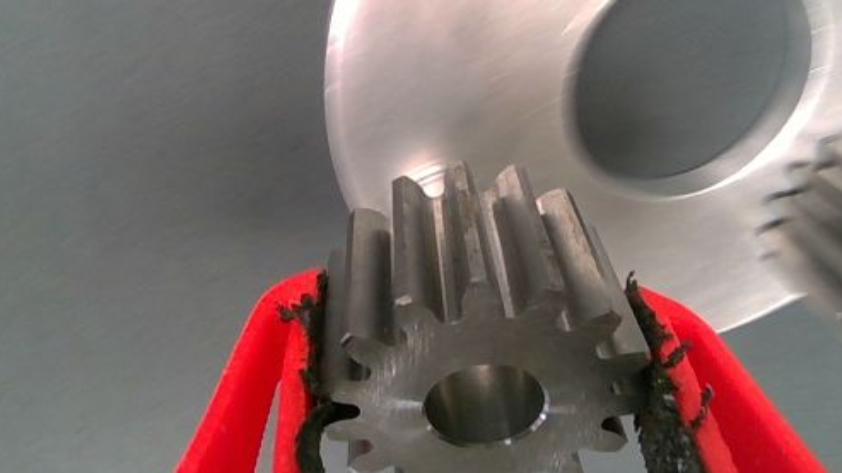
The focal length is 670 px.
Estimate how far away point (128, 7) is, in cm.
11.5
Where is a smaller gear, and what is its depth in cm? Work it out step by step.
Pixel: (487, 350)
Edges: (327, 323), (645, 344)
Size in pixels = √((645 − 327)² + (344 − 323)²) = 319 px
Physical size ≈ 4.0 cm
Distance = focal length × physical size ÷ size in pixels = 670 × 4.0 ÷ 319 = 8.4 cm
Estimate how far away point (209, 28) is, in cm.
11.9
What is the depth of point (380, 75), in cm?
12.1
